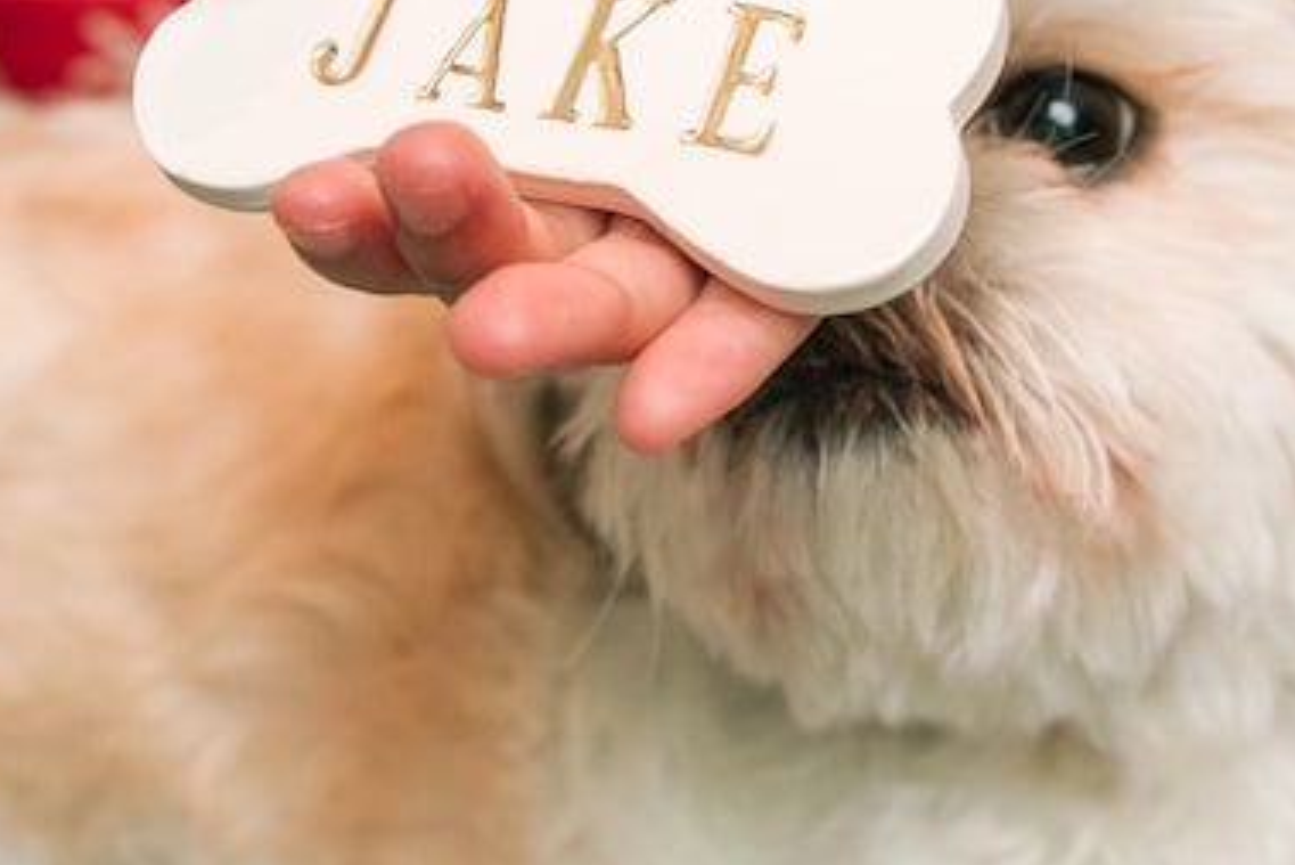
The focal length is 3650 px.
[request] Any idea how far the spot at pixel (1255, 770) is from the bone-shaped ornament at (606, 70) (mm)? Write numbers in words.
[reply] one hundred ninety-two millimetres
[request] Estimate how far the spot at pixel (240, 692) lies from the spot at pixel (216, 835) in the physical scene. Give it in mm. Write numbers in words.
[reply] twenty-seven millimetres
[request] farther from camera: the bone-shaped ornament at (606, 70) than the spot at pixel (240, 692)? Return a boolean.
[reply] false
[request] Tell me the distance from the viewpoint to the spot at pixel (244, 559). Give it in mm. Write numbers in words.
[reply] six hundred forty-five millimetres
